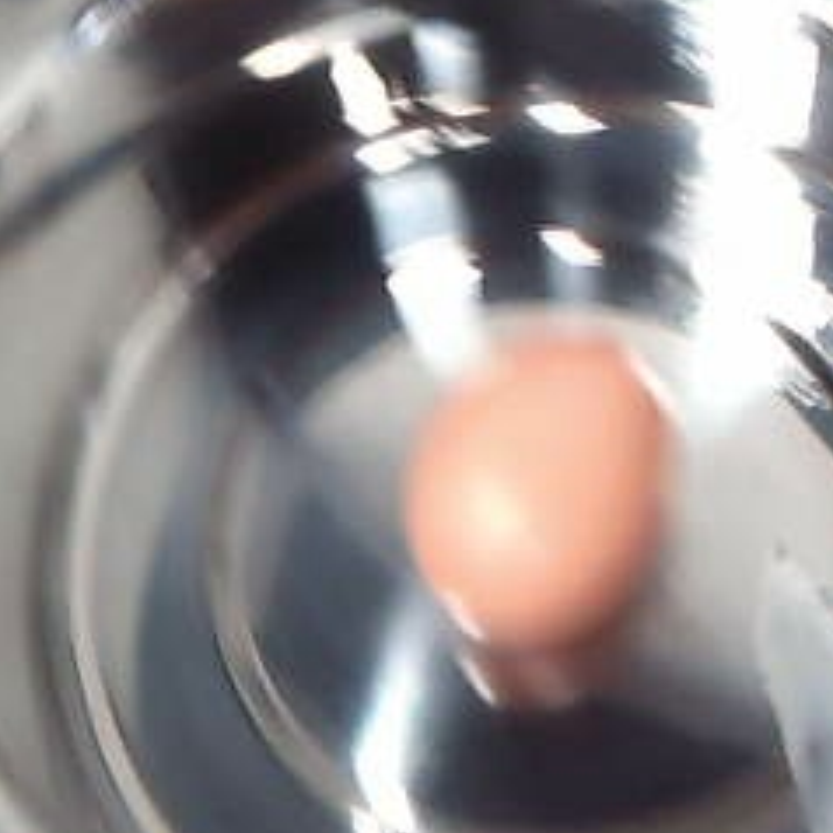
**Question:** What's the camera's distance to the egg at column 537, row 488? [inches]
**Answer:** Estimated at 10.7 in.

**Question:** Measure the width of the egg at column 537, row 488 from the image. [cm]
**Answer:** I'd put it at 4.5 cm.

